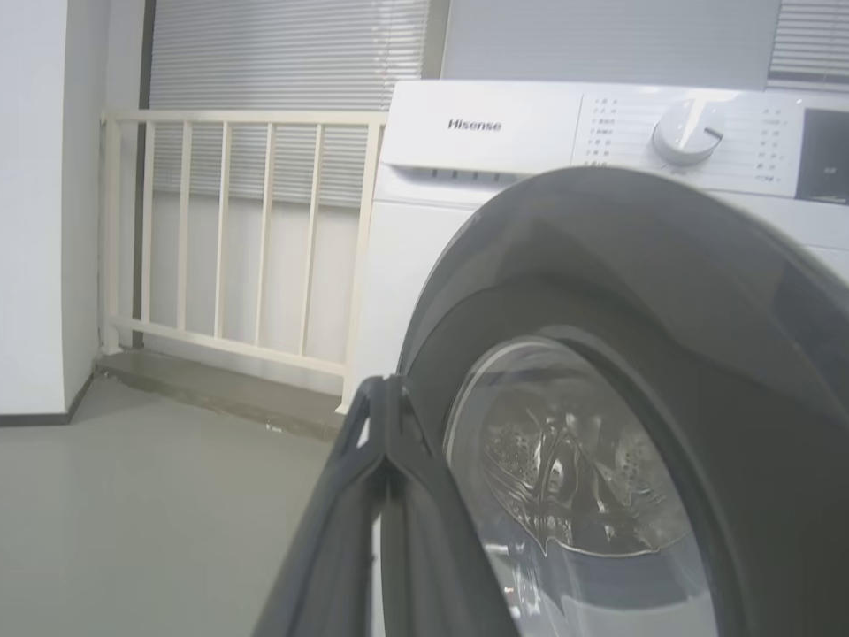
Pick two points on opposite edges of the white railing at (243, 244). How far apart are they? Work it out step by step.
Actual size: about 77.7 cm
Edge pixels: (242, 355), (245, 111)
Apparent size = sqrt((245 - 242)^2 + (355 - 111)^2) = 244 px
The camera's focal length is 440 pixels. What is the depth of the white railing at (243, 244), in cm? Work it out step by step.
Distance = focal length * actual size / apparent size = 440 * 77.7 / 244 = 140.1 cm
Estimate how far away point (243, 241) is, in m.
1.447
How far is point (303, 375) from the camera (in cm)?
155.1
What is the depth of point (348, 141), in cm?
126.4
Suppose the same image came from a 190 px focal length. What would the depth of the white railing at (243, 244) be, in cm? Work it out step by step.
Distance = focal length * actual size / apparent size = 190 * 77.7 / 244 = 60.5 cm
